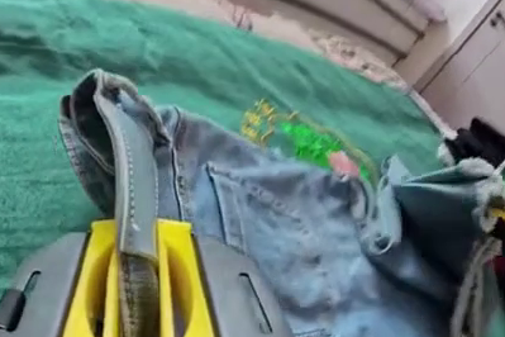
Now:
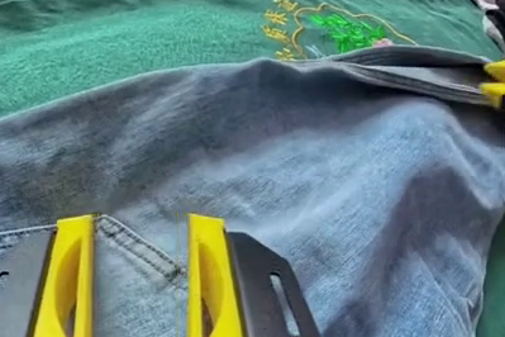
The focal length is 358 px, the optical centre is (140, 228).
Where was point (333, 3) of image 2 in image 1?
[304, 113]
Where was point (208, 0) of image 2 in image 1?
[203, 92]
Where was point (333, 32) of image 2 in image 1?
[296, 139]
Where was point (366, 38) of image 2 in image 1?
[323, 149]
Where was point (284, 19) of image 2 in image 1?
[259, 121]
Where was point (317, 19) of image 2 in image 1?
[286, 126]
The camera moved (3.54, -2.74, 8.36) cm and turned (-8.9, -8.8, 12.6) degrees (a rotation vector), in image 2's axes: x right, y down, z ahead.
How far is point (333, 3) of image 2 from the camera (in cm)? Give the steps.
Match in image 1: (304, 113)
Lens distortion: too large to triangulate
Depth by eye: about 53.4 cm
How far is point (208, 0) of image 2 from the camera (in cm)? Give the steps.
Match in image 1: (203, 92)
Lens distortion: too large to triangulate
Depth by eye: about 47.2 cm
